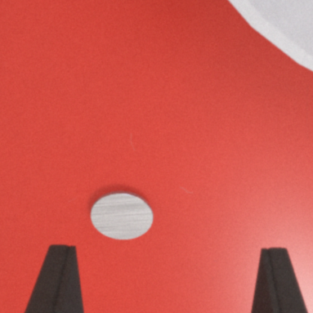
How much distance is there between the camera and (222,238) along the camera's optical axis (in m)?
0.204

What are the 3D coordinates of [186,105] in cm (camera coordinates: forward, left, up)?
(16.9, -1.0, 1.6)

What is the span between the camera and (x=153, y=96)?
167 mm

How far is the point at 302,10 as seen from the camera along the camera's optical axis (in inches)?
4.72

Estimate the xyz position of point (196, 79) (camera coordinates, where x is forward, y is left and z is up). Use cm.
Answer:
(16.3, -1.3, 2.4)

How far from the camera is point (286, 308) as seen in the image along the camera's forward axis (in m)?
0.091

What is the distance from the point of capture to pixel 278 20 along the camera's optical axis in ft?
0.376

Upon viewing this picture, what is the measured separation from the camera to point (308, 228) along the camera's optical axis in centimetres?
19.9

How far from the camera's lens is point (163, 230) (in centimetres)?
20.2

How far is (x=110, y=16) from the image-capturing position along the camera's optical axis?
5.97 inches

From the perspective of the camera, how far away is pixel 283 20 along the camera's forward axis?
0.379 ft
